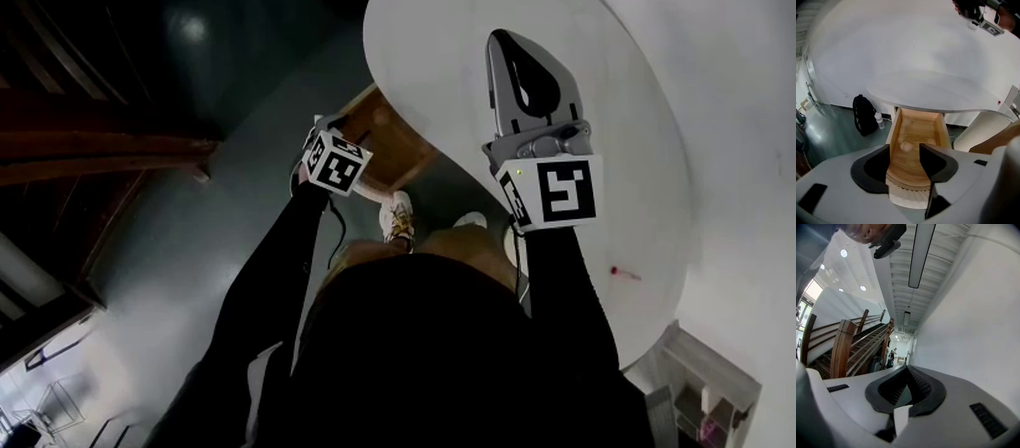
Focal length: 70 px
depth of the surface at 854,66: 23.1in
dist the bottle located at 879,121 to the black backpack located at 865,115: 8.6in
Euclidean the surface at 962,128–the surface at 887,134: 54.2in
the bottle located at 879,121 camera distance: 34.0in
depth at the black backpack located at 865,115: 31.3in
